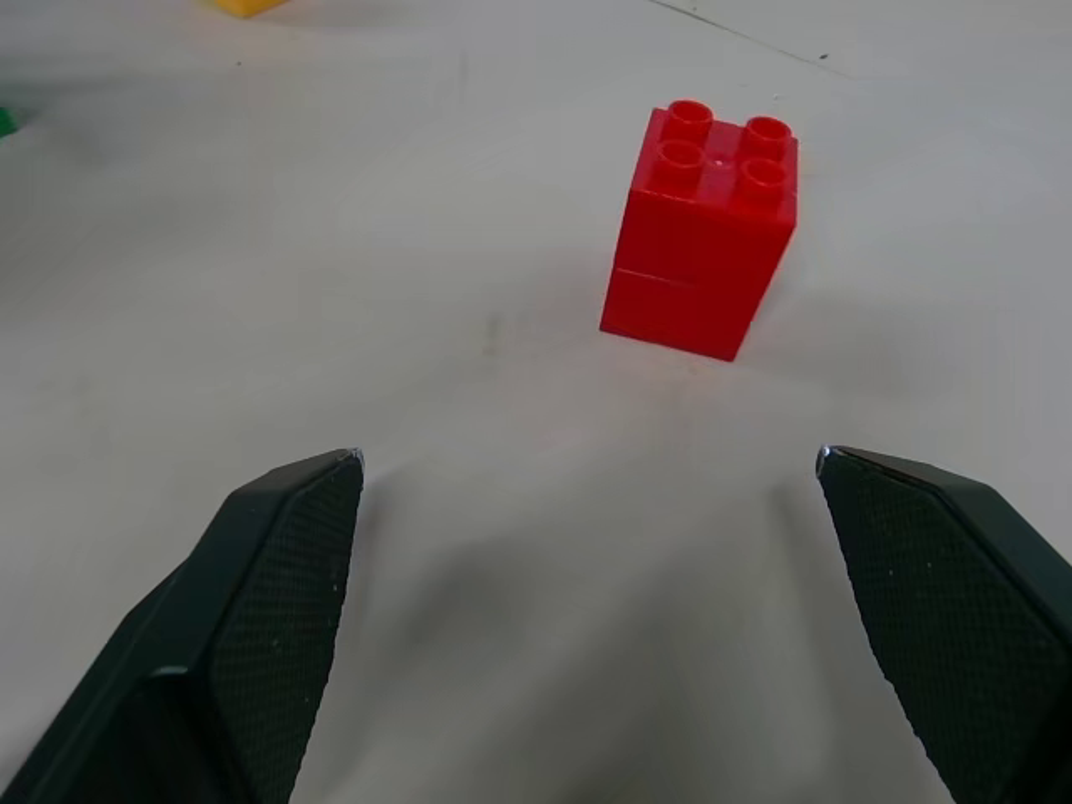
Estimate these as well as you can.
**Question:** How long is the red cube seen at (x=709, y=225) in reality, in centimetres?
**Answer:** 4.7 cm

